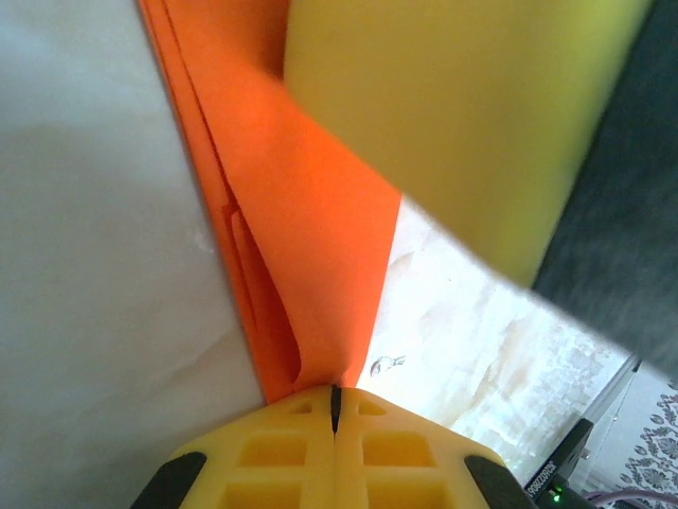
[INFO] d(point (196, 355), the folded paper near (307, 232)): 3 cm
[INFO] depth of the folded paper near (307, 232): 7 cm
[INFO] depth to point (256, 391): 8 cm
